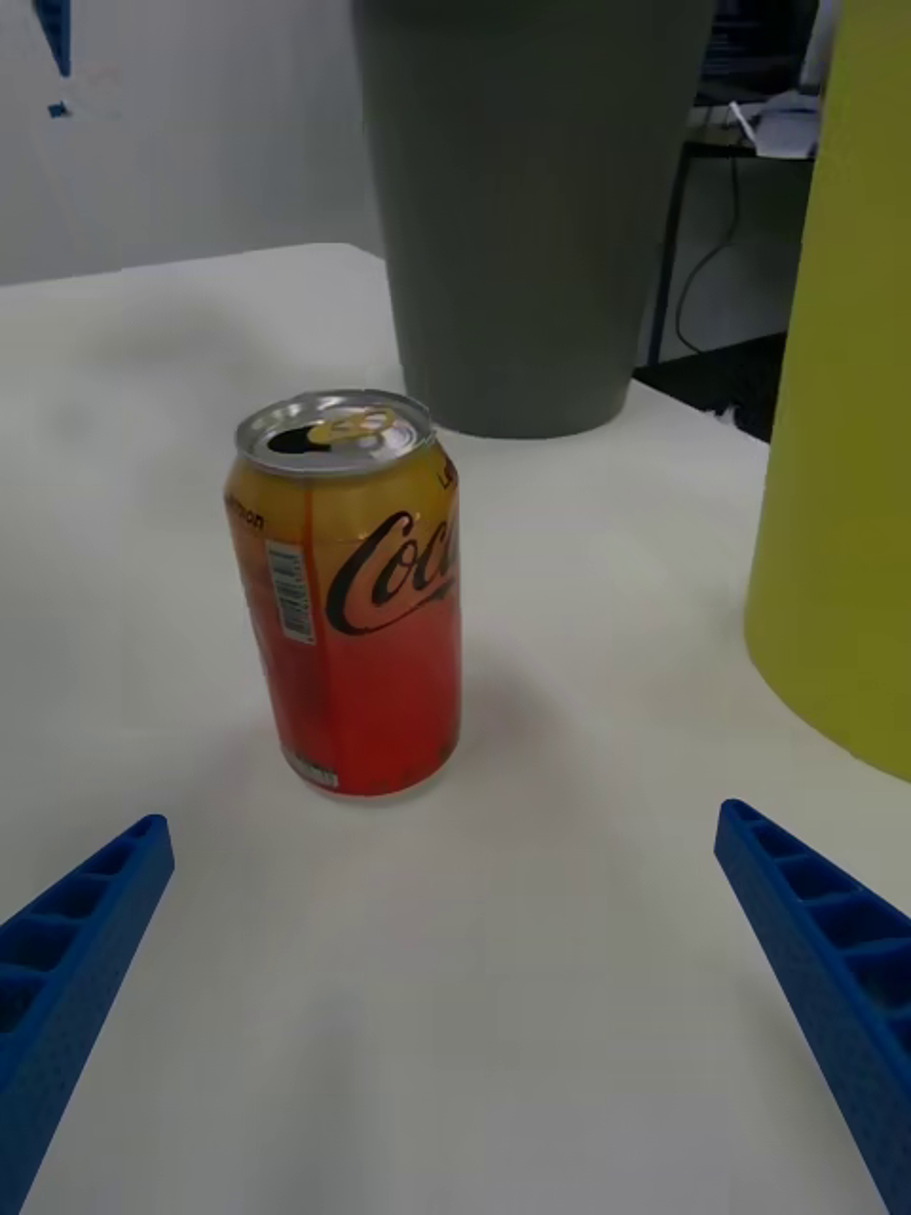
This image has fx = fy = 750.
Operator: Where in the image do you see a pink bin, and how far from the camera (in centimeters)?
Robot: This photo doesn't show any pink bin.
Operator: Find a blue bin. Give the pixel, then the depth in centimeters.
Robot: I'd need a view that shows the blue bin, and this one doesn't.
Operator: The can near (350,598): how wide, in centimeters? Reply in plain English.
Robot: The real-world width of the can near (350,598) is close to 6.1 cm.
